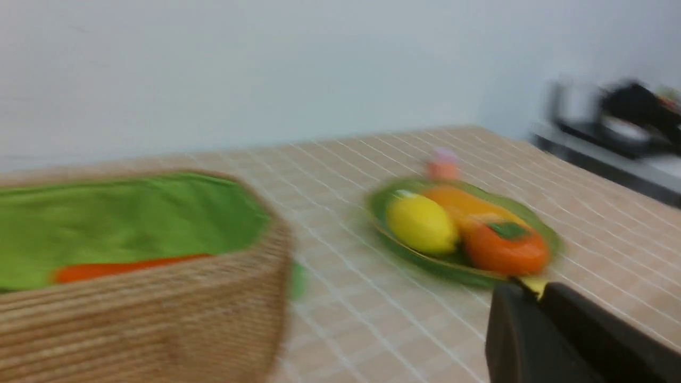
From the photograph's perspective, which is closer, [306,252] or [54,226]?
[54,226]

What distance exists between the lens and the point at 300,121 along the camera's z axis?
917mm

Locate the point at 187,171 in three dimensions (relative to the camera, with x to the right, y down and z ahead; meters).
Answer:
(-0.147, -0.024, 0.451)

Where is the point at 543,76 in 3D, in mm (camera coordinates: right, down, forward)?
(536, -326, 1298)

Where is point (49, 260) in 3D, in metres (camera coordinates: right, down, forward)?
(-0.246, 0.053, 0.404)

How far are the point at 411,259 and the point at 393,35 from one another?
54.2 centimetres

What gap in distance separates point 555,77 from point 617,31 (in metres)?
0.274

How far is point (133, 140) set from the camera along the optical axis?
2.446 ft

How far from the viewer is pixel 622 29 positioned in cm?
141.7

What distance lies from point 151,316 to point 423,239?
354 millimetres

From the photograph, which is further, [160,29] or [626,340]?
[160,29]

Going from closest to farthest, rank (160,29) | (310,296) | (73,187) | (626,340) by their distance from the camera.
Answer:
(626,340) → (73,187) → (310,296) → (160,29)

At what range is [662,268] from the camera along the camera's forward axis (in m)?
0.702

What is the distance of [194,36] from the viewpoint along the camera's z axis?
28.69 inches

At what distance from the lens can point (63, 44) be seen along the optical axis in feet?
2.073

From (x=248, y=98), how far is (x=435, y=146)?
0.454 m

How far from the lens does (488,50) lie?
113.1 cm

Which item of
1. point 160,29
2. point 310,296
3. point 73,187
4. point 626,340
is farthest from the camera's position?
point 160,29

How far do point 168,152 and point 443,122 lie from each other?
2.152 ft

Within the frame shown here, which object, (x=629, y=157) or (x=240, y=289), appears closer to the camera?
(x=240, y=289)

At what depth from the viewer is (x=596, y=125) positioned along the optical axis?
139.1 centimetres

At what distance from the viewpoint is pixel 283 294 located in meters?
0.365

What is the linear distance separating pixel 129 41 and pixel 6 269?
0.410 m
